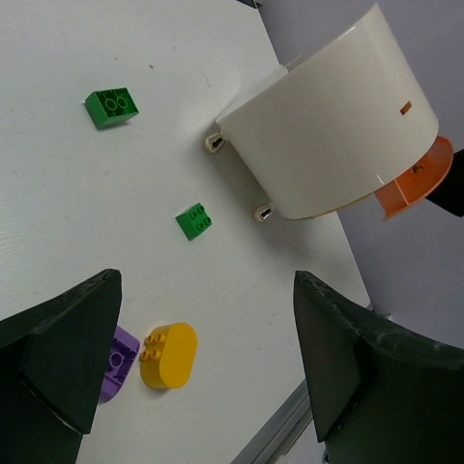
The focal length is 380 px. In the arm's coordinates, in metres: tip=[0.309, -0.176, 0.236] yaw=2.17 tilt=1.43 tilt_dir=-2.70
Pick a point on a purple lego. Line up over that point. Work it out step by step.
Purple lego: at (124, 350)
Going straight down, the gripper lands at: (5, 349)
Error right in the image: about 0.094 m
Error up in the image: about 0.011 m
Image right, in the arm's axes = (cos(yaw), sin(yaw)) = (cos(2.17), sin(2.17)) = (-0.564, 0.826)
Image up, in the arm's axes = (-sin(yaw), cos(yaw)) = (-0.826, -0.564)
Move = error right * image right + error up * image up = 0.094 * (-0.564, 0.826) + 0.011 * (-0.826, -0.564) = (-0.062, 0.071) m
New position = tip + move = (0.309, -0.176) + (-0.062, 0.071) = (0.247, -0.105) m
Length of the move = sqrt((-0.062)^2 + 0.071^2) = 0.094 m
Lined up before moving (within 0.02 m)? 0.094 >= 0.02, so no
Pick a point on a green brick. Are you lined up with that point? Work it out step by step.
Green brick: at (111, 106)
Going straight down, the gripper lands at: (5, 349)
Error right in the image: about 0.035 m
Error up in the image: about 0.257 m
Image right, in the arm's axes = (cos(yaw), sin(yaw)) = (cos(2.17), sin(2.17)) = (-0.564, 0.826)
Image up, in the arm's axes = (-sin(yaw), cos(yaw)) = (-0.826, -0.564)
Move = error right * image right + error up * image up = 0.035 * (-0.564, 0.826) + 0.257 * (-0.826, -0.564) = (-0.232, -0.116) m
New position = tip + move = (0.309, -0.176) + (-0.232, -0.116) = (0.077, -0.292) m
Length of the move = sqrt((-0.232)^2 + (-0.116)^2) = 0.259 m
Lined up (within 0.02 m)? 0.259 >= 0.02, so no
